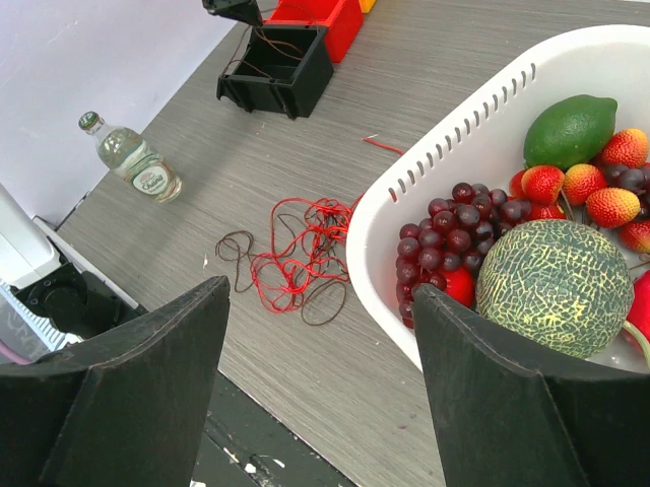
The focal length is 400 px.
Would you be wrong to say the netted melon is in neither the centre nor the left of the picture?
No.

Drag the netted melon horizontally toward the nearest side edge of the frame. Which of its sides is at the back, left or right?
Left.

